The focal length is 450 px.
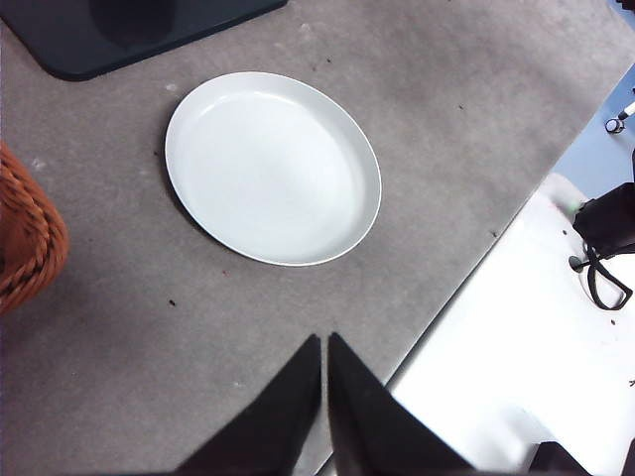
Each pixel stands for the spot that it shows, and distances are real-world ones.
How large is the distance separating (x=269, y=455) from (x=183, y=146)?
32.6 cm

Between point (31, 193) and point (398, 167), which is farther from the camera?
point (398, 167)

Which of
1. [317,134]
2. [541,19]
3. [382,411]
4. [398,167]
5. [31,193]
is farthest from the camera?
[541,19]

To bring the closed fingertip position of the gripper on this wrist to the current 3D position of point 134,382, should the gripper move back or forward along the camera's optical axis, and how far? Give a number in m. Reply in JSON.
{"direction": "forward", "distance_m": 0.166}

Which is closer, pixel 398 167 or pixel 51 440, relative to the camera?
pixel 51 440

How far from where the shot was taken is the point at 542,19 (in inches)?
27.29

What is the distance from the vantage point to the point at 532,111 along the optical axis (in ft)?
1.91

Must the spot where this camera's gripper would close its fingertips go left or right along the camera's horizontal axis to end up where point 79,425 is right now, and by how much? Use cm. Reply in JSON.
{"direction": "left", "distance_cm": 14.7}

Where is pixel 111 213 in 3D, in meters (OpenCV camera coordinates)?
(-0.154, -0.018, 0.326)

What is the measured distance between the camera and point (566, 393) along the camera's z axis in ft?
1.38

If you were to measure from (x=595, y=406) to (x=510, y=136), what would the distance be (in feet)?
1.01

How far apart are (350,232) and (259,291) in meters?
0.10

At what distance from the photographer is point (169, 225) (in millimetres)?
339

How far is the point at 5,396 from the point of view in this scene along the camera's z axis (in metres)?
0.26

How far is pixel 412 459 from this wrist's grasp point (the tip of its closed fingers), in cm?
5.6

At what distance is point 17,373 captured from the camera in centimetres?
26.8

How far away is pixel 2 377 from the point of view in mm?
264

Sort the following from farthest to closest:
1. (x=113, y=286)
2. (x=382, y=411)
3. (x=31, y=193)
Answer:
(x=113, y=286) > (x=31, y=193) > (x=382, y=411)

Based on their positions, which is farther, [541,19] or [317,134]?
[541,19]

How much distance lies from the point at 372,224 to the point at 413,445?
0.33 meters

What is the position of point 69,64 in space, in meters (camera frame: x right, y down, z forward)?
(-0.199, -0.136, 0.353)

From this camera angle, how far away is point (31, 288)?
0.24 meters

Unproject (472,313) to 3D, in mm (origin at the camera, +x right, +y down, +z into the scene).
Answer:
(136, 69, 415)

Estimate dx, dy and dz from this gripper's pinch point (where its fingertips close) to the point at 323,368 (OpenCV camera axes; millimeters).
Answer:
(-2, 68, 216)

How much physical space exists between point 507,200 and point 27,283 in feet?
1.46

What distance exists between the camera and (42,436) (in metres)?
0.26

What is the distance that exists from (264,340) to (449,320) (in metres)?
0.17
